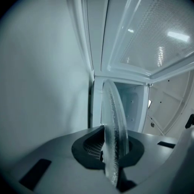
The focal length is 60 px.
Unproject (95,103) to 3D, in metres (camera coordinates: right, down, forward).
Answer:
(-0.005, 0.022, 0.192)

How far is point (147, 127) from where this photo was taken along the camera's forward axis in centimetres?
196.6

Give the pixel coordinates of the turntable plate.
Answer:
(115, 125)

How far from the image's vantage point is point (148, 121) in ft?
6.441

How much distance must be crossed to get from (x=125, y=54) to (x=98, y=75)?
0.100 metres

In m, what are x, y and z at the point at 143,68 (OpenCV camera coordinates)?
(0.120, -0.078, 0.112)

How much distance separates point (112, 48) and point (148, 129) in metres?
3.443

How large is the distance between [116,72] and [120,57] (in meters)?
0.049

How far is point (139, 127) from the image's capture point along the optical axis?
0.614 feet

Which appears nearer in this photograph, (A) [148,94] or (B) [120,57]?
(B) [120,57]

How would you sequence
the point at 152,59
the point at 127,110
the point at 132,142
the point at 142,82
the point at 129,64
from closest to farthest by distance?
the point at 132,142, the point at 152,59, the point at 129,64, the point at 142,82, the point at 127,110

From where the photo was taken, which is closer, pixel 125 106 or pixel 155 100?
pixel 125 106

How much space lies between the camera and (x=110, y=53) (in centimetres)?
8.7

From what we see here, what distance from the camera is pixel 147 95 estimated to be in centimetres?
18.1

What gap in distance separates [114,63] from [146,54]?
7.4 centimetres

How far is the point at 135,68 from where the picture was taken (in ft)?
0.400

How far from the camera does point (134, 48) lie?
6.9cm

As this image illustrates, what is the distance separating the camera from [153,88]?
2.102 m
